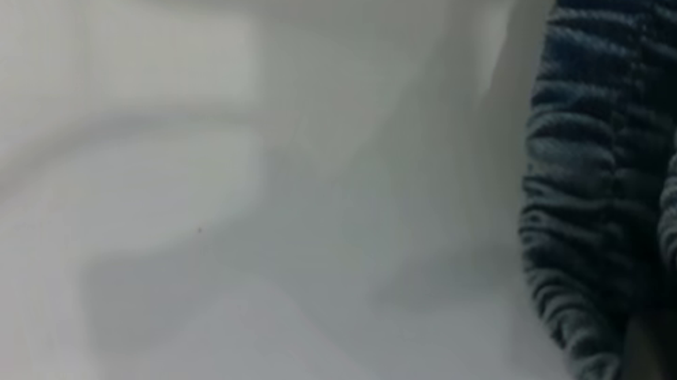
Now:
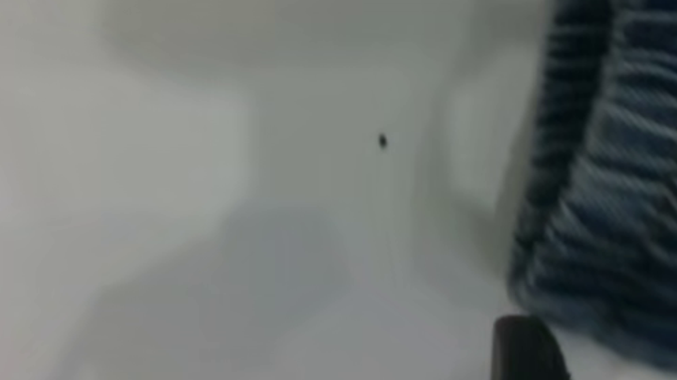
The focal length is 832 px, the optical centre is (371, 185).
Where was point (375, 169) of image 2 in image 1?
out of view
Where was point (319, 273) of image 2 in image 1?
out of view
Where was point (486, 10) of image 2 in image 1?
out of view
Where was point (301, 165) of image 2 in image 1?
out of view
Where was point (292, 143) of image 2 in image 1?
out of view
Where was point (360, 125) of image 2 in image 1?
out of view
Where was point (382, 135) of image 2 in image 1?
out of view
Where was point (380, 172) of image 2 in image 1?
out of view
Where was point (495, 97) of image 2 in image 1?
out of view
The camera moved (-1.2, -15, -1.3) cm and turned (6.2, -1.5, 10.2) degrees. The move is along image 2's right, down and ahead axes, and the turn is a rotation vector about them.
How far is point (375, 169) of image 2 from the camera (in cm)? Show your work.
In image 1: out of view, so can't triangulate
Depth by eye ≈ 29.6 cm
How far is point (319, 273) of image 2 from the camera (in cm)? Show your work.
In image 1: out of view, so can't triangulate
Depth by eye ≈ 29.3 cm
